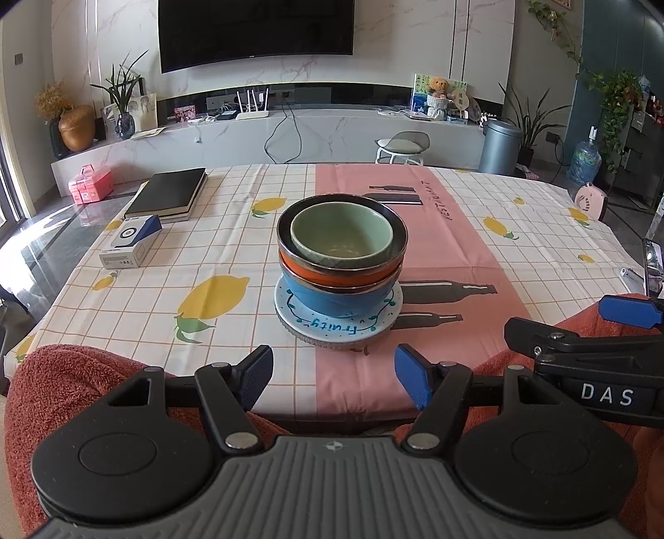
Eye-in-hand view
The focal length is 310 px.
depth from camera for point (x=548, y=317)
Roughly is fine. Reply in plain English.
36 cm.
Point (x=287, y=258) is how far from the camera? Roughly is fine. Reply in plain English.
27 cm or so.
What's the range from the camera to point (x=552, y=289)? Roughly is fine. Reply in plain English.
About 40 cm from the camera.
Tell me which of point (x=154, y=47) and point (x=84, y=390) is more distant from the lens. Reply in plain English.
I think point (x=154, y=47).
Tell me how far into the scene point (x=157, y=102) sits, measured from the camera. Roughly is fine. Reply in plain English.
162 cm or so.
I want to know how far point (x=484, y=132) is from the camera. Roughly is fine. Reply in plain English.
Roughly 164 cm.
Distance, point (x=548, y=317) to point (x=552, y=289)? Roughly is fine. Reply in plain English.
I get 7 cm.
